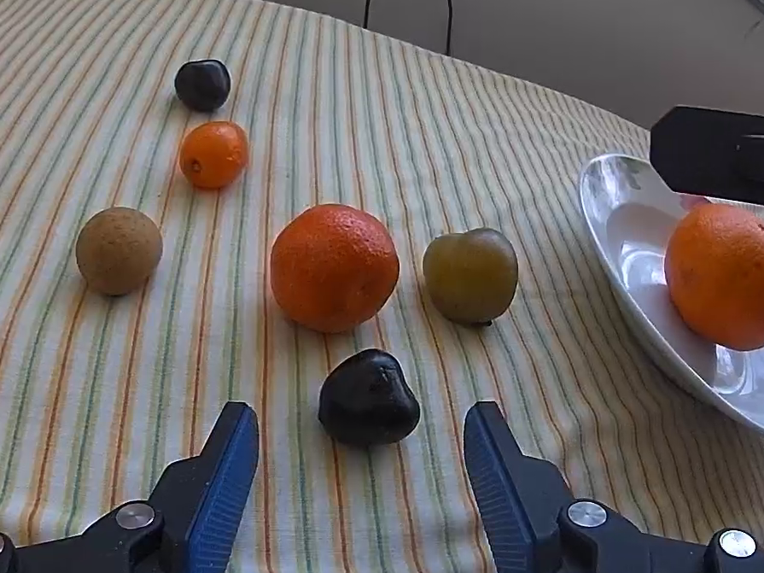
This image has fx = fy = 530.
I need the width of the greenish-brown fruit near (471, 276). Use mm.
The true width of the greenish-brown fruit near (471, 276) is 32 mm.
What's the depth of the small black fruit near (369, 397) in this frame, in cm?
In camera coordinates, the small black fruit near (369, 397) has a depth of 12.7 cm.
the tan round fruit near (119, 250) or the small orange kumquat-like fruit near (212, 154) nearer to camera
Measured from the camera, the closer of the tan round fruit near (119, 250) and the small orange kumquat-like fruit near (212, 154) is the tan round fruit.
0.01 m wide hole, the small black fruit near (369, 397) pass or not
No.
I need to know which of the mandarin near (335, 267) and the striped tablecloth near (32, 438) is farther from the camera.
Seen from the camera, of the mandarin near (335, 267) and the striped tablecloth near (32, 438) the further one is the mandarin.
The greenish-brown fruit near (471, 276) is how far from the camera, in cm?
The greenish-brown fruit near (471, 276) appears at a camera distance of 16.8 cm.
